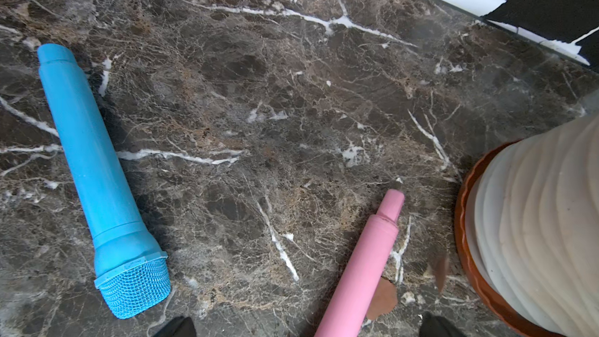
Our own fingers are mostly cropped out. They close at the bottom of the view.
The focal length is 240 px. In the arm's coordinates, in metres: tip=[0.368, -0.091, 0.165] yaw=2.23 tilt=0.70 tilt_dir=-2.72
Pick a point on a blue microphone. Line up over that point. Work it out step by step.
Blue microphone: at (95, 184)
Going straight down, the gripper lands at: (278, 278)
Gap right in the picture ≈ -0.151 m
Gap up in the picture ≈ 0.076 m
Picture right, in the arm's axes = (cos(yaw), sin(yaw)) = (cos(2.23), sin(2.23)) = (-0.612, 0.790)
Picture up, in the arm's axes = (-sin(yaw), cos(yaw)) = (-0.790, -0.612)
Move = gap right × picture right + gap up × picture up = -0.151 × (-0.612, 0.790) + 0.076 × (-0.790, -0.612) = (0.032, -0.166) m
New position = tip + move = (0.368, -0.091) + (0.032, -0.166) = (0.400, -0.257) m
Distance to move = √(0.032² + (-0.166)²) = 0.169 m
Lined up to begin with (within 0.02 m)? 0.169 ≥ 0.02, so no
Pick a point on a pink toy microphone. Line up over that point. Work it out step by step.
Pink toy microphone: at (345, 305)
Going straight down, the gripper lands at: (278, 278)
Gap right in the picture ≈ 0.058 m
Gap up in the picture ≈ -0.020 m
Picture right, in the arm's axes = (cos(yaw), sin(yaw)) = (cos(2.23), sin(2.23)) = (-0.612, 0.790)
Picture up, in the arm's axes = (-sin(yaw), cos(yaw)) = (-0.790, -0.612)
Move = gap right × picture right + gap up × picture up = 0.058 × (-0.612, 0.790) + (-0.020) × (-0.790, -0.612) = (-0.020, 0.058) m
New position = tip + move = (0.368, -0.091) + (-0.020, 0.058) = (0.348, -0.033) m
Distance to move = √((-0.020)² + 0.058²) = 0.061 m
Lined up to begin with (within 0.02 m)? 0.061 ≥ 0.02, so no
